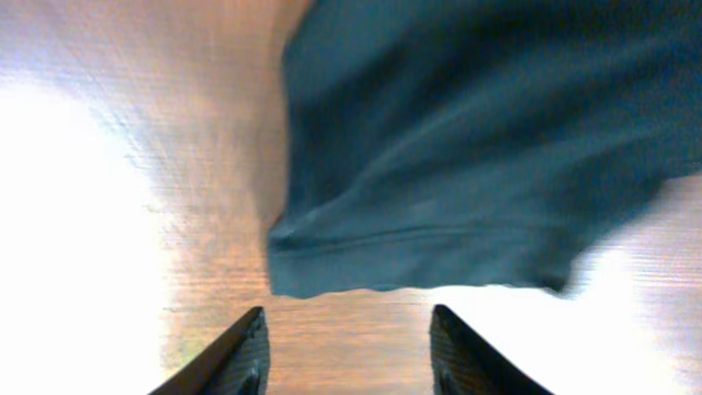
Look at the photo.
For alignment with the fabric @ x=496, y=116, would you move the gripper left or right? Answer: Right.
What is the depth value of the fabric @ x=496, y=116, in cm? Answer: 10.7 cm.
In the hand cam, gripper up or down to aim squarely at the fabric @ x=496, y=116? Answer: Up.
